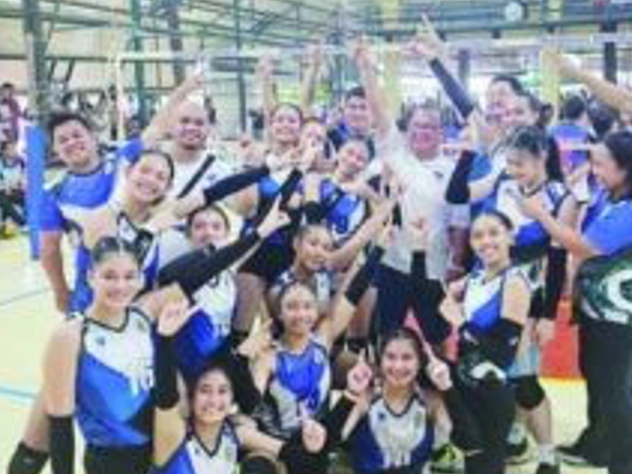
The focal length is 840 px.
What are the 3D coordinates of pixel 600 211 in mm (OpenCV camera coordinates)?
(991, -92, 2814)

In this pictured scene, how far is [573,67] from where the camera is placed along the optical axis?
313cm

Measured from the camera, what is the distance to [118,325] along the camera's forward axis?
7.18 ft

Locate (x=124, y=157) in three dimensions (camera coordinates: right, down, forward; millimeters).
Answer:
(-690, -301, 3154)

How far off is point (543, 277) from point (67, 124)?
1.89m

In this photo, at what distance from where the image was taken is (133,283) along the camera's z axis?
2.14 m

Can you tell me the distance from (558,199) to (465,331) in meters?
0.71

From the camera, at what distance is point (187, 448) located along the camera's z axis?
215 centimetres

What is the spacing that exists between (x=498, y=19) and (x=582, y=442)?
44.2ft

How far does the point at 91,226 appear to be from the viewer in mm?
2952

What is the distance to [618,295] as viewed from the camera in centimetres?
272

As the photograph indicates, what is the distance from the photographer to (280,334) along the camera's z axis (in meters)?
2.70

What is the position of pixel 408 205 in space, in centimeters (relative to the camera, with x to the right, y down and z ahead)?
(36, -12, 311)

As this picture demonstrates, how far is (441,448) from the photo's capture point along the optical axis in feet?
10.7

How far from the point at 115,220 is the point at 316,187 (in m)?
0.78

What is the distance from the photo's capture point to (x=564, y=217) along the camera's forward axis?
304 cm

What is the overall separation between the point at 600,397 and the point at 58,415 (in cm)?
172
